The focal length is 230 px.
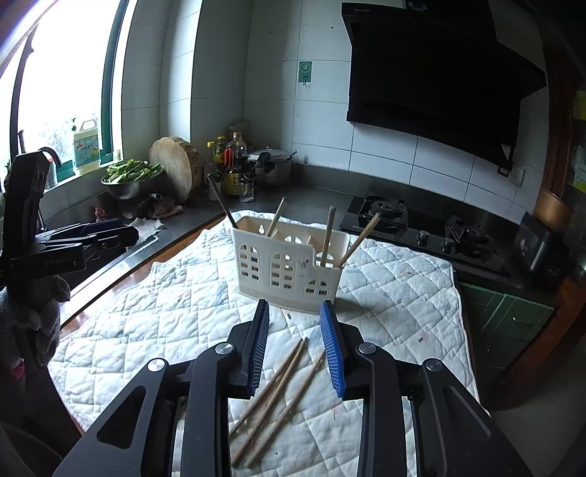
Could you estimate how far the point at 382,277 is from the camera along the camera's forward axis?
1.662 feet

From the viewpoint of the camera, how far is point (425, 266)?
0.556 metres

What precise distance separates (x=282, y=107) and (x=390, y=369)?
1298mm

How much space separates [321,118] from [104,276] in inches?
45.62

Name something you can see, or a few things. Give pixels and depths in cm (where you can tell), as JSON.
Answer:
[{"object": "white quilted cloth", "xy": [165, 305], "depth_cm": 38.1}, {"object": "pot", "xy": [273, 167], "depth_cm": 101.8}, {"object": "cream slotted utensil holder", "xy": [289, 270], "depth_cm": 36.9}, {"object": "gas hob", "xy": [422, 228]}]

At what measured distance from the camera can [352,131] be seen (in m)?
1.037

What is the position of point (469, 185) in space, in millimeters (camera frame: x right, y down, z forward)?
(916, -287, 887)

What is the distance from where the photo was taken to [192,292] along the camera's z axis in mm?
422

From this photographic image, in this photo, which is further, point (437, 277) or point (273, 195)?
point (273, 195)

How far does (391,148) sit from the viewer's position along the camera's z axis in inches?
39.23

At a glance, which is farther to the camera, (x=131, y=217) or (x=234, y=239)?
(x=131, y=217)

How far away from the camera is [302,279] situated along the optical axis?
0.370 m

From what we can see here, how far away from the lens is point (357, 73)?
2.680 ft

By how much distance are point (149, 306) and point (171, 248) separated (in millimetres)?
239

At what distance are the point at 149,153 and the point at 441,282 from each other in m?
1.244

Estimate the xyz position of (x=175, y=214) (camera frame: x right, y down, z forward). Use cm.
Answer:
(-46.0, -9.7, 80.3)

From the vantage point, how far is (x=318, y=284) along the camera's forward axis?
0.369 m

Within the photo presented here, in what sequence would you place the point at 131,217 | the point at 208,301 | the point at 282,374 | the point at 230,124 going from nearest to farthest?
1. the point at 282,374
2. the point at 208,301
3. the point at 131,217
4. the point at 230,124
